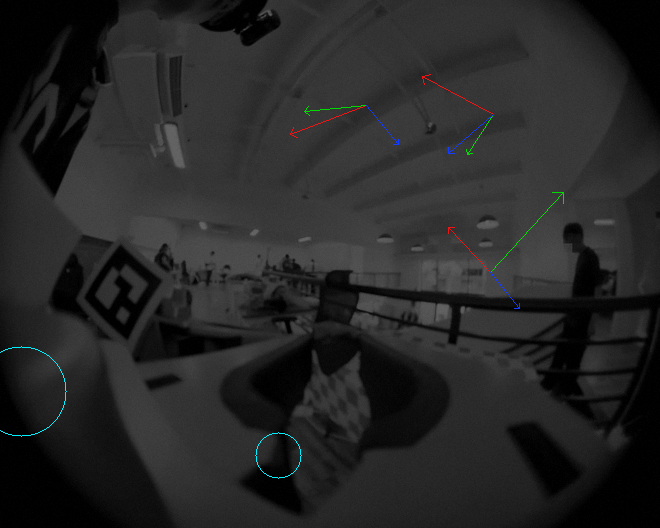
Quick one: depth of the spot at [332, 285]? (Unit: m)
1.36
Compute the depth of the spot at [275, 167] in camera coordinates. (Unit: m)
3.60
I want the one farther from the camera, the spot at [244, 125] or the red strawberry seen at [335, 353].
spot at [244, 125]
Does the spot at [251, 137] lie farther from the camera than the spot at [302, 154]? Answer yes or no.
No
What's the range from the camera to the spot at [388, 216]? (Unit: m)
6.02
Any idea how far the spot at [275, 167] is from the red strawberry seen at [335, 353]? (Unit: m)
4.56
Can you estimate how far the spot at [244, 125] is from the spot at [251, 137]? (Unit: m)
0.36
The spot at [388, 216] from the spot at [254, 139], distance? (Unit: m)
5.29
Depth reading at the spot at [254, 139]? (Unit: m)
2.28
